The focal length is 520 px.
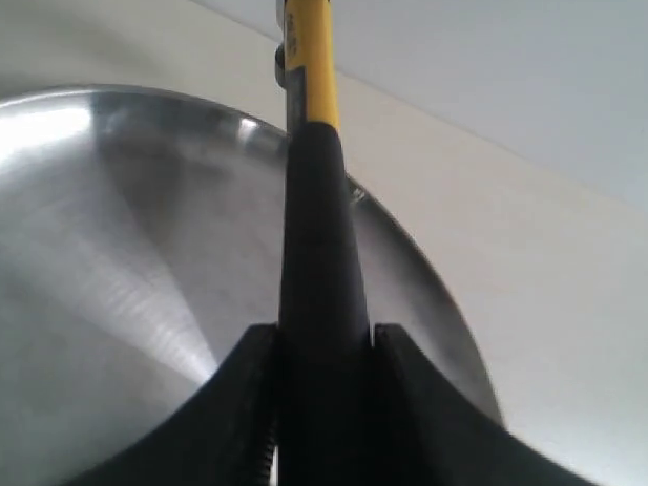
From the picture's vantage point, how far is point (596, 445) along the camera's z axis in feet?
1.011

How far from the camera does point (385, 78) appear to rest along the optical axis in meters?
0.373

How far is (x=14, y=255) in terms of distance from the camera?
16.1 cm

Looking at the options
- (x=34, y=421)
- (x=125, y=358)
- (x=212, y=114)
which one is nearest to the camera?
(x=34, y=421)

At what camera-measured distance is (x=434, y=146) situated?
38.8 centimetres

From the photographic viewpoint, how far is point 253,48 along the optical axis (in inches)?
12.20

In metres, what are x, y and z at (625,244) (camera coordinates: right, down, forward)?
(0.308, 0.001, 0.534)

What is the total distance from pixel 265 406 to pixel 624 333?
1.334 ft

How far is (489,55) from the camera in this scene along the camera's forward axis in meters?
0.365

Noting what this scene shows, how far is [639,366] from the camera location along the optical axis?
1.313 feet

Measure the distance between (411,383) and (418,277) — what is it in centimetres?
18.5

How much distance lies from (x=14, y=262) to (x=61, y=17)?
0.129 m

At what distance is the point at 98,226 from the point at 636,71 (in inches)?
16.04

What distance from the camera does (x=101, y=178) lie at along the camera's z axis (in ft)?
0.625

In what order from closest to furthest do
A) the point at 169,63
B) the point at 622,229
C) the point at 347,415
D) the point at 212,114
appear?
the point at 347,415, the point at 212,114, the point at 169,63, the point at 622,229

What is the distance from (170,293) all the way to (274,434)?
0.320ft

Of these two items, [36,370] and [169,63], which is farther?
[169,63]

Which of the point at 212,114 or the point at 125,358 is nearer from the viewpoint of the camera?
the point at 125,358

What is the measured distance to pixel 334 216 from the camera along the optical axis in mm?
121

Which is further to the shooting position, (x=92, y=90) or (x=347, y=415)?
(x=92, y=90)

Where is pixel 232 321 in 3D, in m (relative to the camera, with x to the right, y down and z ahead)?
(-0.034, 0.030, 0.196)

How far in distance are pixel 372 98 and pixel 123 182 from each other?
0.221m

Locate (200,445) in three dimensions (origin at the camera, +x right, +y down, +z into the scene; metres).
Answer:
(-0.016, 0.027, 0.070)
